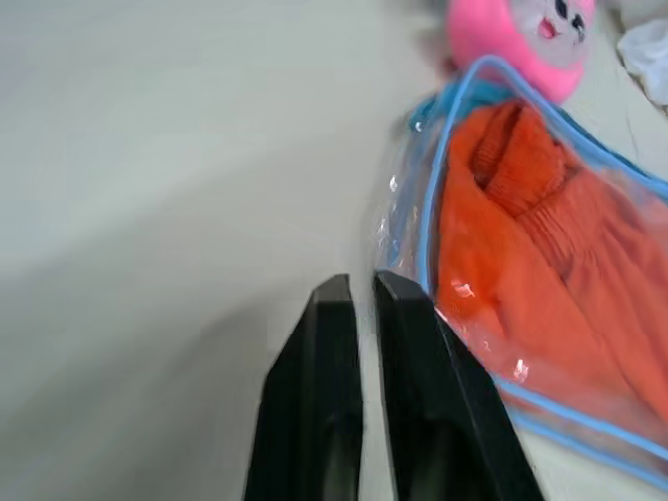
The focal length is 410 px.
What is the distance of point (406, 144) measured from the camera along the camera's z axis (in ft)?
0.744

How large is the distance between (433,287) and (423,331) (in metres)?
0.086

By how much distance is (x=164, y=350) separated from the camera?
0.127 meters

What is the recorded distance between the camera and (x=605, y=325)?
0.179 meters

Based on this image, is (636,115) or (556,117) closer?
(556,117)

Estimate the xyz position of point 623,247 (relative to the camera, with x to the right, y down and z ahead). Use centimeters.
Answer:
(14.6, -0.1, 20.2)

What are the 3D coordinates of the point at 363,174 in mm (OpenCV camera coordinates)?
(17, -37, 206)

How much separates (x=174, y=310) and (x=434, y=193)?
0.111 m

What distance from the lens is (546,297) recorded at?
0.544 feet

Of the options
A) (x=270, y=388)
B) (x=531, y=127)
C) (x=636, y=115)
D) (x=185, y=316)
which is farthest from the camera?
(x=636, y=115)

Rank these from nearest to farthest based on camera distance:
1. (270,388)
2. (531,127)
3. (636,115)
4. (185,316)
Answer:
(270,388) < (185,316) < (531,127) < (636,115)

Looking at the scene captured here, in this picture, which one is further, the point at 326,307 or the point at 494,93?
the point at 494,93

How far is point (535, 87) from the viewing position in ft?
0.813

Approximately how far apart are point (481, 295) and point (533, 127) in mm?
98

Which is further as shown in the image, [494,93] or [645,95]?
[645,95]

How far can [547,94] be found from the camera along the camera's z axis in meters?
0.252

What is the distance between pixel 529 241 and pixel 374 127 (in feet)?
0.334

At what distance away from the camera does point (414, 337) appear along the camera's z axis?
68 mm

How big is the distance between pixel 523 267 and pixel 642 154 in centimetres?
30.7

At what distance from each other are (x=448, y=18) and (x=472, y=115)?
0.267 feet

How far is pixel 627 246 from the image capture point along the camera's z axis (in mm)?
205

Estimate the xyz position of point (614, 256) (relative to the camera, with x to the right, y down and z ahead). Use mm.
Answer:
(136, 3, 195)

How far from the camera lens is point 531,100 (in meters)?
0.242
